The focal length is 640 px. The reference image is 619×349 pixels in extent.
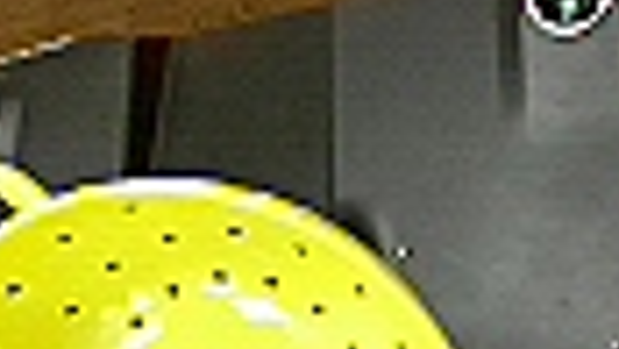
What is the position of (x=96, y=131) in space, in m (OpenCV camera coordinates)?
(-0.184, -0.036, 0.585)

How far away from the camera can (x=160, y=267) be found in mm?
152

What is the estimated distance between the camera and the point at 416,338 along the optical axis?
0.464 ft

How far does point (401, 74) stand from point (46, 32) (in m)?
0.698

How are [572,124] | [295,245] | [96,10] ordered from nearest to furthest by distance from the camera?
[295,245], [572,124], [96,10]

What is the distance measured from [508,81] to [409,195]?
0.104 meters

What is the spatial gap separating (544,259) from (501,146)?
3.23 inches

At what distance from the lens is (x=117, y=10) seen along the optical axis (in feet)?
3.064

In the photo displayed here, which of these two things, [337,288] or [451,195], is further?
[451,195]

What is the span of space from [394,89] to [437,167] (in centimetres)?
6.9

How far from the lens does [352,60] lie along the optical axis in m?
0.488

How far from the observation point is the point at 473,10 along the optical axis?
456mm

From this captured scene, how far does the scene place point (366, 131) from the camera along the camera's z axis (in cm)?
46.9

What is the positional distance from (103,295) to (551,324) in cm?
30.9

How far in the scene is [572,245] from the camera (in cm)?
38.9

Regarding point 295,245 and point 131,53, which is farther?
point 131,53

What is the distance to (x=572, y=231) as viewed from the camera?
1.285 ft

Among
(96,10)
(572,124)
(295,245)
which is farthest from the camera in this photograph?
(96,10)

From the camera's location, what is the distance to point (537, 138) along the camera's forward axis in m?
0.416

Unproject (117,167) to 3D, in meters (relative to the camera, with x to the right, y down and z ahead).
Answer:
(-0.160, -0.005, 0.564)

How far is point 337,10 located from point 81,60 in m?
0.255

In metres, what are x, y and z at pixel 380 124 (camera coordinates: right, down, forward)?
(0.052, -0.036, 0.465)

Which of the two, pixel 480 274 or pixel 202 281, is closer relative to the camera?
pixel 202 281
